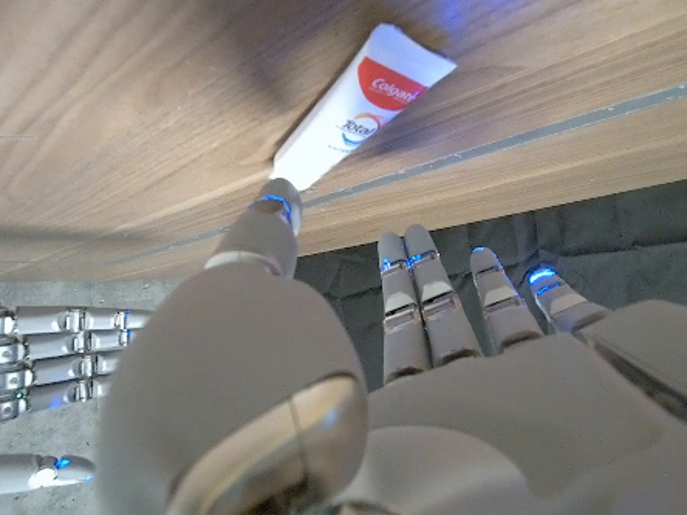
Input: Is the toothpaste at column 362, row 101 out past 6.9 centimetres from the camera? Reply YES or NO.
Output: YES
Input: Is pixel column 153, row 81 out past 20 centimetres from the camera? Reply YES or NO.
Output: NO
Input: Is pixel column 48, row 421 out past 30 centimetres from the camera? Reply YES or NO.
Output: YES
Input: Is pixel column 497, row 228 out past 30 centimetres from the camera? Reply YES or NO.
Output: YES
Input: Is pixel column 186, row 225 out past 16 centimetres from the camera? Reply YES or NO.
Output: YES
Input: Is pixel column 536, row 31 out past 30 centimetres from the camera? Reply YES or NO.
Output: NO
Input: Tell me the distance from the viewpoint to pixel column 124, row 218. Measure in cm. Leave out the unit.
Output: 31.6
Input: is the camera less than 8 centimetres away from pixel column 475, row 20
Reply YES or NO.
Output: NO
